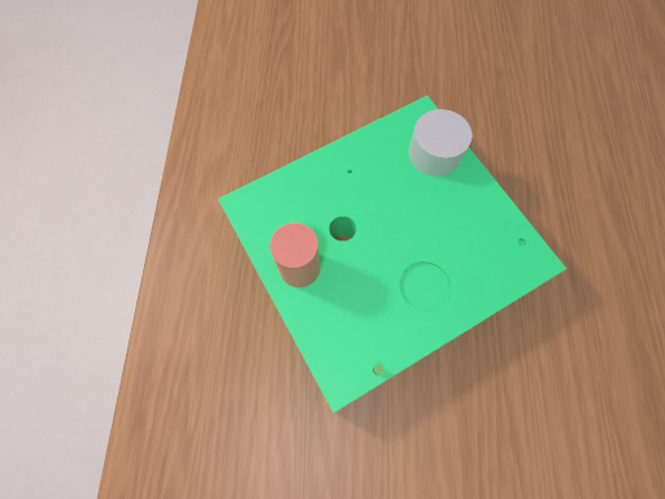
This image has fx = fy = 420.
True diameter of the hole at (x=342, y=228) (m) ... 0.023
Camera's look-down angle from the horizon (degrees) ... 70
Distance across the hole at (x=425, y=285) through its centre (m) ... 0.041
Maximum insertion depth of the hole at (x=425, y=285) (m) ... 0.004
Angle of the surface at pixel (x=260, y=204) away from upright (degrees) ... 90
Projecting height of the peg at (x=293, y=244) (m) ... 0.053
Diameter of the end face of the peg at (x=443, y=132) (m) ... 0.048
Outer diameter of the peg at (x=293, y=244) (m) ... 0.033
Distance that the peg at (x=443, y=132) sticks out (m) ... 0.030
